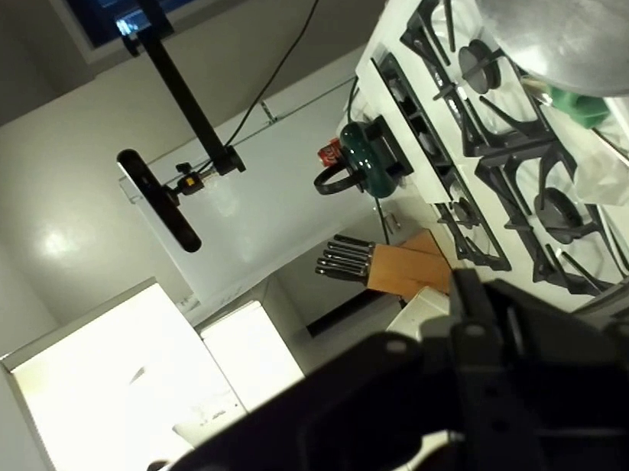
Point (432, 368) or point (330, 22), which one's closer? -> point (432, 368)
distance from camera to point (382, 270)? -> 1.37m
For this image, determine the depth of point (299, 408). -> 0.10m
